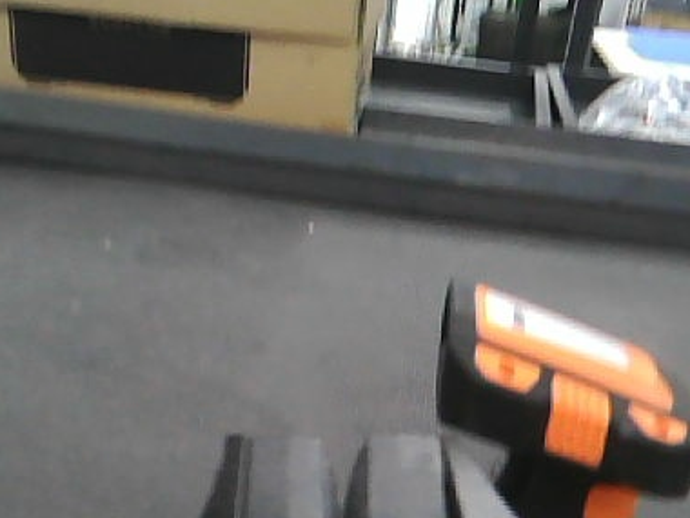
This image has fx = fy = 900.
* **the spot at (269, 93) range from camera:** 94.3 cm
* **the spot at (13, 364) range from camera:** 60.5 cm
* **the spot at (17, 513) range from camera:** 47.5 cm
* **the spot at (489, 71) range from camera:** 176.6 cm
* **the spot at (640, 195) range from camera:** 88.0 cm
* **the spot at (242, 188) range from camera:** 94.8 cm
